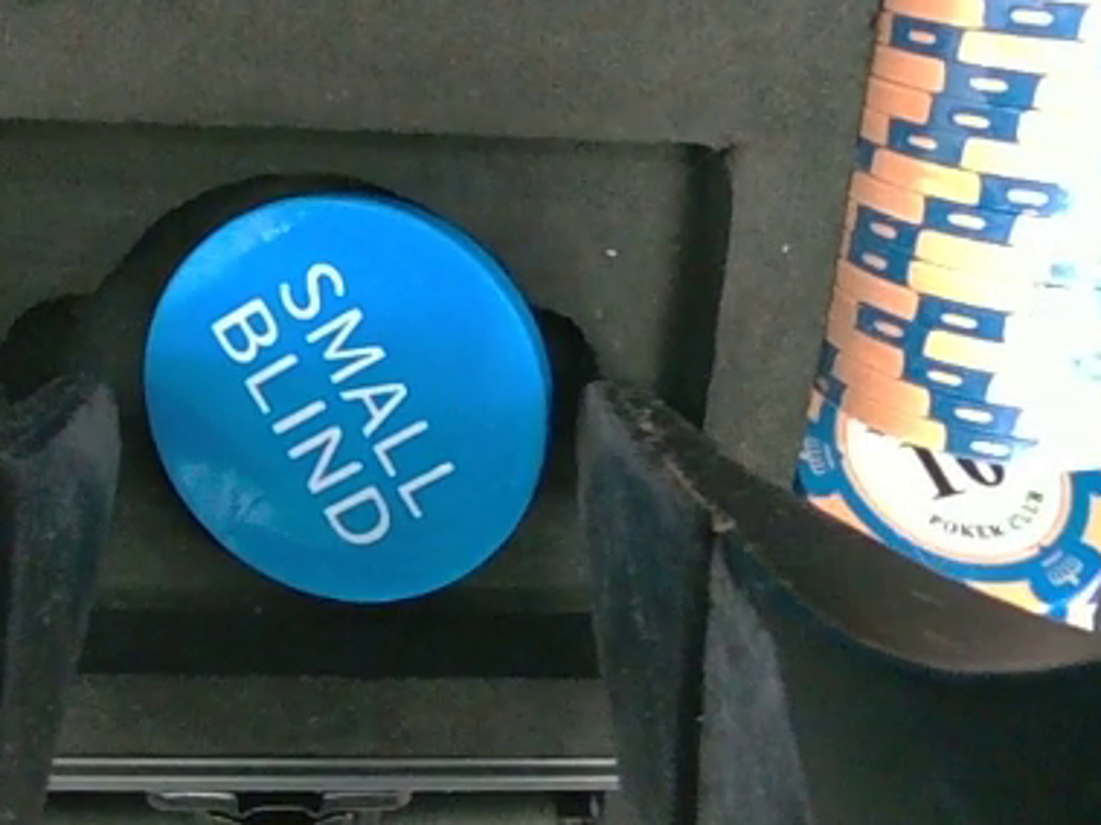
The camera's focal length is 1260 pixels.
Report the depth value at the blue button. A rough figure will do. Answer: 5 in
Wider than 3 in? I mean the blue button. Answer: No
